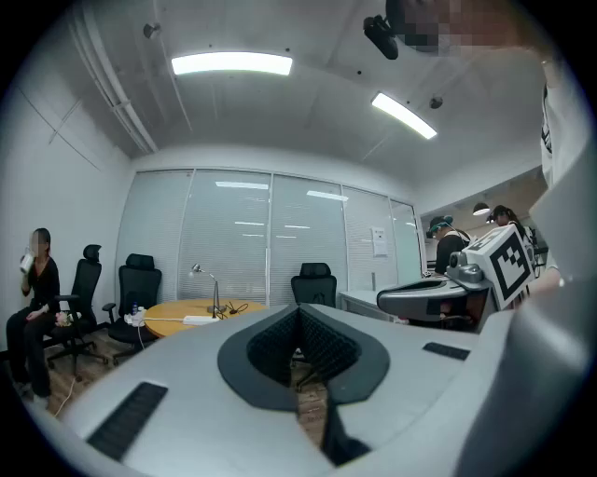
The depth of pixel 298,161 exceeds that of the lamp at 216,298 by 4 feet.
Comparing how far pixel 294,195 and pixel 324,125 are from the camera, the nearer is pixel 294,195.
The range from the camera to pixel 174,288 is 4 feet.
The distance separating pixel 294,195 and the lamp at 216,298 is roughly 5 feet.
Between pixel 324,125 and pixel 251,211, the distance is 8 feet.
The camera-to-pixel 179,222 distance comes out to 5 feet.
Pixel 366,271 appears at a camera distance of 7 feet.
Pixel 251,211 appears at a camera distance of 6 feet.
